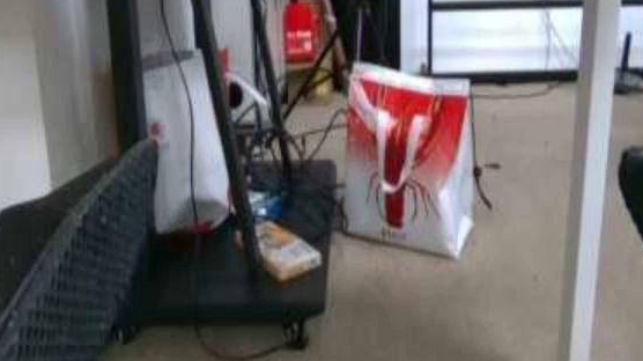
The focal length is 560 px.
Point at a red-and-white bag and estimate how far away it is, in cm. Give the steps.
Pixel: (407, 156)
Opposite edges: (345, 157), (472, 163)
Span in the image = √((472 - 345)² + (163 - 157)²) = 127 px
True span ≈ 30.1 cm
Depth = focal length × true span / span in the image = 560 × 30.1 / 127 = 132.7 cm
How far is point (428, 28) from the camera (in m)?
2.719
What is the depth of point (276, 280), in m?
1.053
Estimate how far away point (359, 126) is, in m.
1.342
